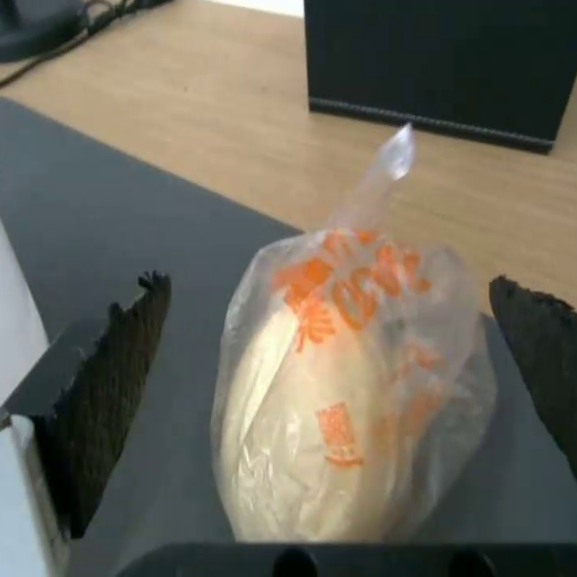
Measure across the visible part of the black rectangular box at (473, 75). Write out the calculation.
Actual span ≈ 20.4 cm
Edges: (308, 75), (575, 75)
Apparent span = 575 - 308 = 267 px
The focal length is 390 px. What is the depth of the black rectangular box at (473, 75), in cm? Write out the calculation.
Depth = focal length · actual span / apparent span = 390 · 20.4 / 267 = 29.8 cm
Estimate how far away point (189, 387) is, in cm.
21.0
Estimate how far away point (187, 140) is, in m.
0.34
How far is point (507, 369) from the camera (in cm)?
19.9
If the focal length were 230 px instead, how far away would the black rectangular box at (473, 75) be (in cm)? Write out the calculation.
Depth = focal length · actual span / apparent span = 230 · 20.4 / 267 = 17.6 cm
